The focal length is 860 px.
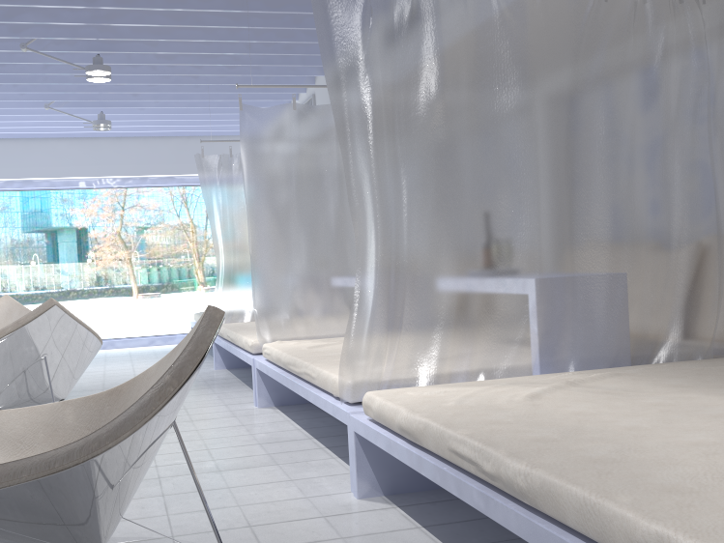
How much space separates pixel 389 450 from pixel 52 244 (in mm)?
9648

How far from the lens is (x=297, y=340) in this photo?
16.7ft

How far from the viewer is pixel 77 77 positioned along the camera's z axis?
7042mm

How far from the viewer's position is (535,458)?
1.88m

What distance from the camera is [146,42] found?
20.3 feet

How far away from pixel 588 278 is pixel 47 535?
2.31m

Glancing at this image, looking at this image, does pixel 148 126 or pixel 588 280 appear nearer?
pixel 588 280

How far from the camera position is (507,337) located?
3.31m

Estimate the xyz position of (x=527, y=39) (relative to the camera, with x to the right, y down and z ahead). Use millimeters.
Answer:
(631, -888, 3296)

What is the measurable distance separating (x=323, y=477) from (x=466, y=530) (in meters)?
0.89

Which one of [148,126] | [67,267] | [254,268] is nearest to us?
[254,268]

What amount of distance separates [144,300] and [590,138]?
30.0ft

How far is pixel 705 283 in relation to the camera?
3.53 m

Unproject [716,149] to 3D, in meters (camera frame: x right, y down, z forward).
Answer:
(1.49, -0.51, 3.65)

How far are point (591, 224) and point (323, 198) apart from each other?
2.29 meters

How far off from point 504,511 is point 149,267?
33.8 feet

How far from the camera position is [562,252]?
342 centimetres

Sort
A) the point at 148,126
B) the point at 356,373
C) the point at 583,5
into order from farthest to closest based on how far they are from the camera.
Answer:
the point at 148,126, the point at 583,5, the point at 356,373

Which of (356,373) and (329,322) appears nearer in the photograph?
(356,373)

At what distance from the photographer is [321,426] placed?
14.7 ft

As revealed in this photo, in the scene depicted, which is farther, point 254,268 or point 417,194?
point 254,268

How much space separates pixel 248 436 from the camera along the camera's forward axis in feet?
14.2

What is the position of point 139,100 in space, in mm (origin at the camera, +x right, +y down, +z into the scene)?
(-2048, -1579, 7858)
